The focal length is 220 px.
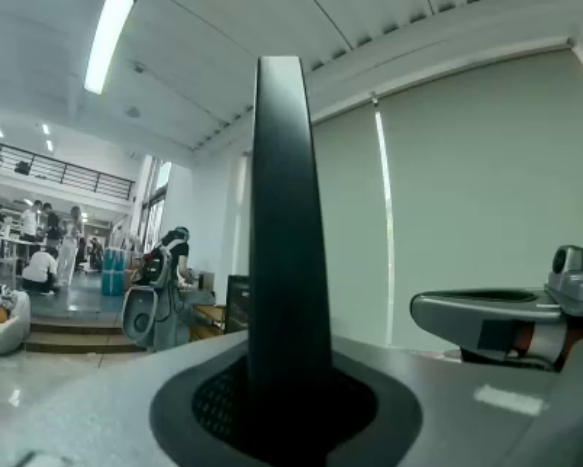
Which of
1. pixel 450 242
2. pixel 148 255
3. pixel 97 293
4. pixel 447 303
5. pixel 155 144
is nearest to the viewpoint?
pixel 447 303

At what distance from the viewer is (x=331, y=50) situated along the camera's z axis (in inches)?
60.91

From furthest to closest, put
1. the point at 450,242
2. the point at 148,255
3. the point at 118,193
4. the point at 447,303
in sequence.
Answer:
the point at 118,193
the point at 148,255
the point at 450,242
the point at 447,303

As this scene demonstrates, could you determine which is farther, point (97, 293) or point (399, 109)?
point (97, 293)

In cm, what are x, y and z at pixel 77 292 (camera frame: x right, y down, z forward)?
(-375.6, 110.9, 282.9)

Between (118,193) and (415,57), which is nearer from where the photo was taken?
(415,57)

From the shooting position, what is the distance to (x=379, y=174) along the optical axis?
1.626 m

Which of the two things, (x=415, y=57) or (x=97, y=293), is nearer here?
(x=415, y=57)

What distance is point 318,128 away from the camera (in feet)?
6.857

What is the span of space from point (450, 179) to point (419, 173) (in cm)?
21.5

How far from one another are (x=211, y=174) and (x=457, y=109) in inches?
114.17

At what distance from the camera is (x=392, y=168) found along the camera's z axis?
1.559 m

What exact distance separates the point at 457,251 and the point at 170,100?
3.089m

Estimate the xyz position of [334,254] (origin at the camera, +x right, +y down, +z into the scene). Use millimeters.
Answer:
(349, 172, 1776)

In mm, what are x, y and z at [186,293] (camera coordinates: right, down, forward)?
(-1049, 619, 2031)

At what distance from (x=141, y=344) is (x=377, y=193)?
7.856 ft

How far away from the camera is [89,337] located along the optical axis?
69.52 inches

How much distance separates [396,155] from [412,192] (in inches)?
12.61

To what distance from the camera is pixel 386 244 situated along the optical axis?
1518 mm

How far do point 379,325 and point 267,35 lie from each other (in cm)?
239.9

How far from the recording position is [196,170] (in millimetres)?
3296

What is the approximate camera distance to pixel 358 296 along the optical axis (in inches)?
62.32

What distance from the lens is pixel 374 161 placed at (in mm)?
1659
